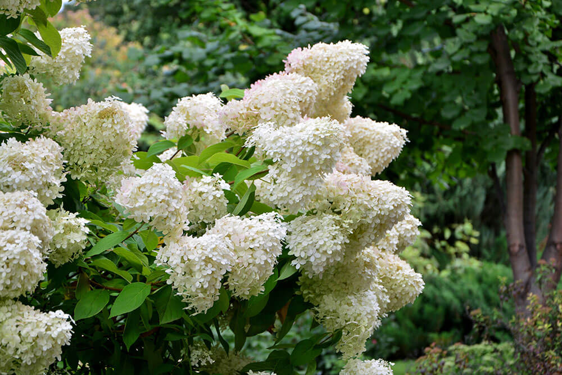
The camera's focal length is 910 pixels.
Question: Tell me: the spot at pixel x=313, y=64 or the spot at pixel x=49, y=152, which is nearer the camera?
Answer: spot at pixel x=49, y=152

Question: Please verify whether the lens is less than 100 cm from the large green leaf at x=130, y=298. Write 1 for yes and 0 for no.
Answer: 0

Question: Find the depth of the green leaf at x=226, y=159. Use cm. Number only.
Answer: 198

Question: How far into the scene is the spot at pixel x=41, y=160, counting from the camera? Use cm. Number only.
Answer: 177

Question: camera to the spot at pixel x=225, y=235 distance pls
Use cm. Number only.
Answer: 180

